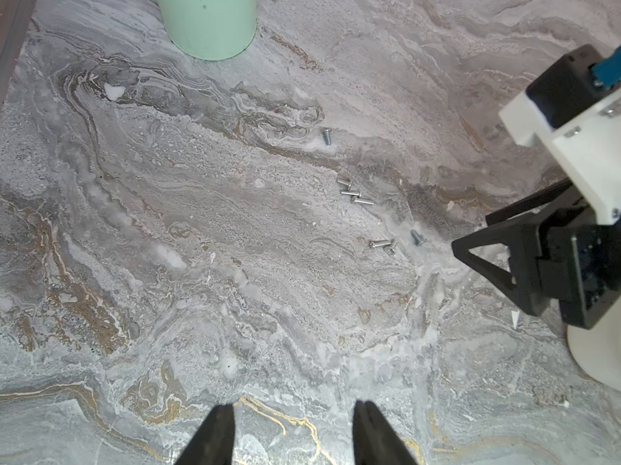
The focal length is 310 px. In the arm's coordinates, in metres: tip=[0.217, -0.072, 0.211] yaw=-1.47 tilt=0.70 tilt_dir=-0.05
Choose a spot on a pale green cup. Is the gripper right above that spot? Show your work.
Pale green cup: at (208, 11)
Going straight down, the gripper lands at: (266, 347)
Offset right in the image ≈ -0.061 m
Offset up in the image ≈ 0.292 m
Image right, in the arm's axes = (cos(yaw), sin(yaw)) = (cos(-1.47), sin(-1.47)) = (0.101, -0.995)
Image up, in the arm's axes = (-sin(yaw), cos(yaw)) = (0.995, 0.101)
Move = offset right · image right + offset up · image up = -0.061 · (0.101, -0.995) + 0.292 · (0.995, 0.101) = (0.284, 0.090) m
Target = tip + move = (0.217, -0.072) + (0.284, 0.090) = (0.501, 0.018) m
Length of the move = √(0.284² + 0.090²) = 0.298 m
Lined up (within 0.02 m)? 0.298 ≥ 0.02, so no
